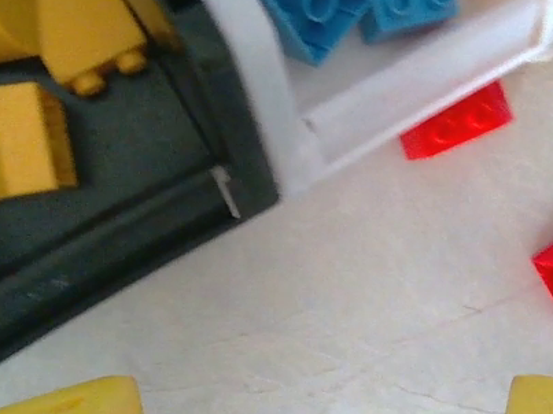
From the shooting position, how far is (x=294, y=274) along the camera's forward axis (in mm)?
206

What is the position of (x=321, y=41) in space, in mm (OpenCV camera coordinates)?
(16, -57, 186)

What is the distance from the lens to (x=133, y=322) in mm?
198

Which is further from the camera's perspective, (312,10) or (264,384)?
(264,384)

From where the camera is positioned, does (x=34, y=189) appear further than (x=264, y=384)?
No

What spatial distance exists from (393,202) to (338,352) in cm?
6.3

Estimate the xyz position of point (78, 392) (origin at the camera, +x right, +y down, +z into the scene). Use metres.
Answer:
(-0.030, 0.029, 0.085)

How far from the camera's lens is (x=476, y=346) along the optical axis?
0.218 metres

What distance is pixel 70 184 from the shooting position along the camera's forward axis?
18.1cm

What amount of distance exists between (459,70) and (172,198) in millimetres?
101

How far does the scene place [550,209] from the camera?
0.221 meters

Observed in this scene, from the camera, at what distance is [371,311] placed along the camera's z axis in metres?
0.211

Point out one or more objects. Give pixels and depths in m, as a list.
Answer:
- black container (67, 266): 0.154 m

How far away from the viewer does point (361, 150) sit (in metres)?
0.174

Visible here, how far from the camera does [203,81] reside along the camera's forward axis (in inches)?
5.02

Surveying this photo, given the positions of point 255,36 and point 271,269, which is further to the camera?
point 271,269

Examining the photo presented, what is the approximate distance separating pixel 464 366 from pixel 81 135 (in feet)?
0.568

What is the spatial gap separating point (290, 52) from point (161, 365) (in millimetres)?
122
